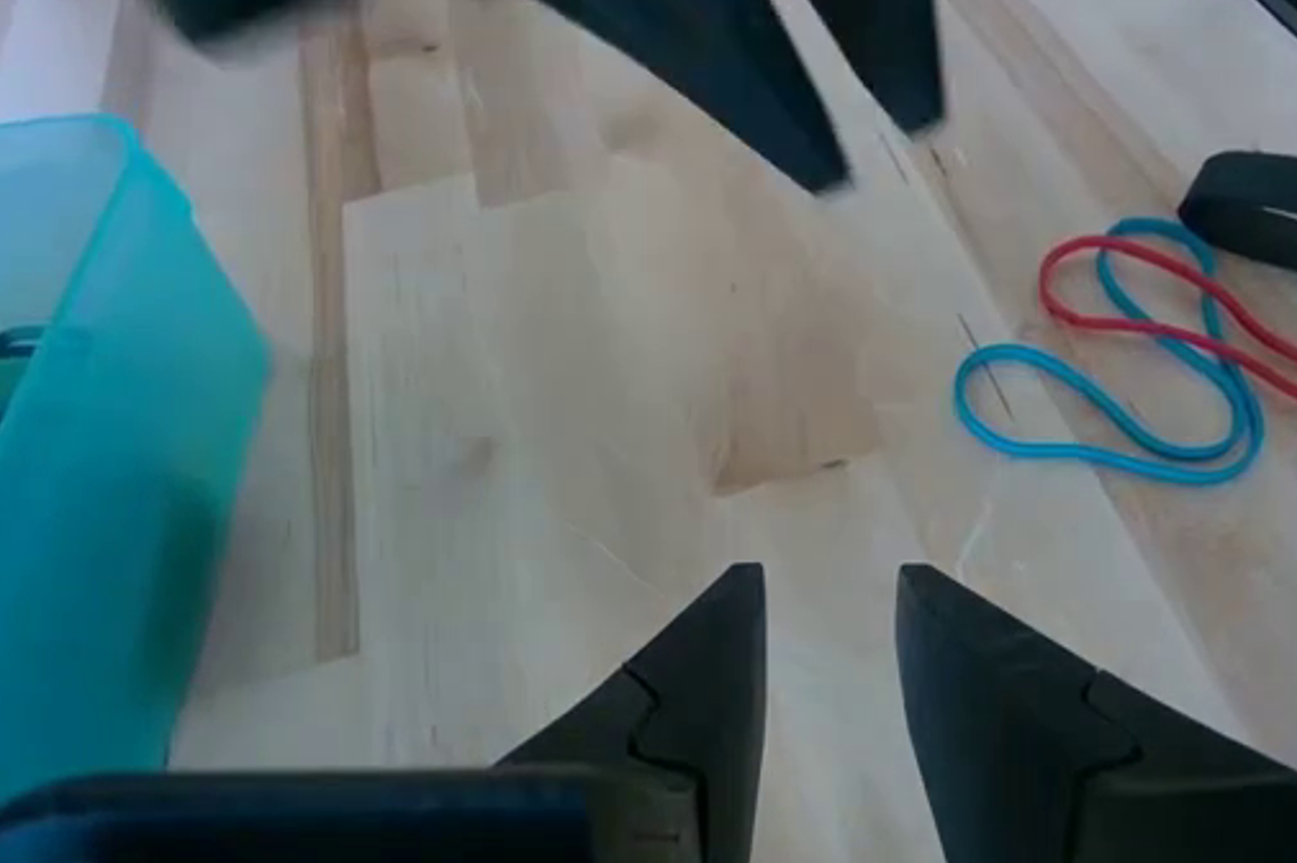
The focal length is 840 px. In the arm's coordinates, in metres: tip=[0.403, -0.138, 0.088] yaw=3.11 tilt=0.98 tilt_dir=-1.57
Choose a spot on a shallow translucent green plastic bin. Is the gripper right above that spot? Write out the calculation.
Shallow translucent green plastic bin: at (78, 553)
Where the gripper would land: (828, 762)
Gap right in the image ≈ -0.143 m
Gap up in the image ≈ 0.029 m
Image right, in the arm's axes = (cos(yaw), sin(yaw)) = (cos(3.11), sin(3.11)) = (-1.000, 0.032)
Image up, in the arm's axes = (-sin(yaw), cos(yaw)) = (-0.032, -1.000)
Move = gap right × image right + gap up × image up = -0.143 × (-1.000, 0.032) + 0.029 × (-0.032, -1.000) = (0.142, -0.034) m
Target = tip + move = (0.403, -0.138) + (0.142, -0.034) = (0.545, -0.172) m
Length of the move = √(0.142² + (-0.034)²) = 0.146 m
Lined up (within 0.02 m)? 0.146 ≥ 0.02, so no
